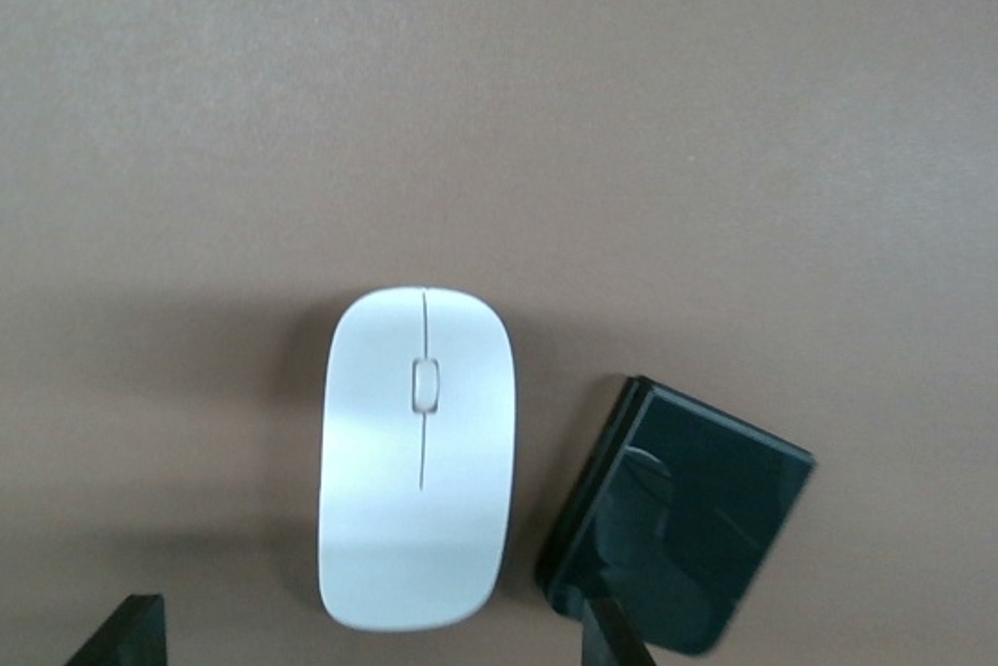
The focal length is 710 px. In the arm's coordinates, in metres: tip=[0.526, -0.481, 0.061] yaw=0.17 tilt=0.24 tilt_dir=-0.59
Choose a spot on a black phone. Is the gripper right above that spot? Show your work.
Black phone: at (674, 513)
Where the gripper would land: (355, 510)
Error right in the picture ≈ 0.109 m
Error up in the picture ≈ -0.017 m
Picture right, in the arm's axes = (cos(yaw), sin(yaw)) = (cos(0.17), sin(0.17)) = (0.986, 0.169)
Picture up, in the arm's axes = (-sin(yaw), cos(yaw)) = (-0.169, 0.986)
Move = error right × picture right + error up × picture up = 0.109 × (0.986, 0.169) + (-0.017) × (-0.169, 0.986) = (0.110, 0.002) m
Goal = tip + move = (0.526, -0.481) + (0.110, 0.002) = (0.636, -0.479) m
Length of the move = √(0.110² + 0.002²) = 0.110 m
Lined up (within 0.02 m)? 0.110 ≥ 0.02, so no
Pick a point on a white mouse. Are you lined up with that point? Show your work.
White mouse: at (418, 458)
Where the gripper would land: (355, 510)
Error right in the picture ≈ 0.020 m
Error up in the picture ≈ 0.015 m
Picture right, in the arm's axes = (cos(yaw), sin(yaw)) = (cos(0.17), sin(0.17)) = (0.986, 0.169)
Picture up, in the arm's axes = (-sin(yaw), cos(yaw)) = (-0.169, 0.986)
Move = error right × picture right + error up × picture up = 0.020 × (0.986, 0.169) + 0.015 × (-0.169, 0.986) = (0.017, 0.018) m
Goal = tip + move = (0.526, -0.481) + (0.017, 0.018) = (0.543, -0.463) m
Length of the move = √(0.017² + 0.018²) = 0.025 m
Lined up (within 0.02 m)? 0.025 ≥ 0.02, so no
